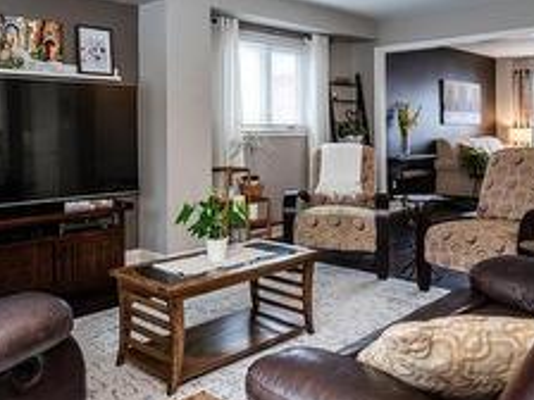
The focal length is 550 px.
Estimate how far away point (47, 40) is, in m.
4.199
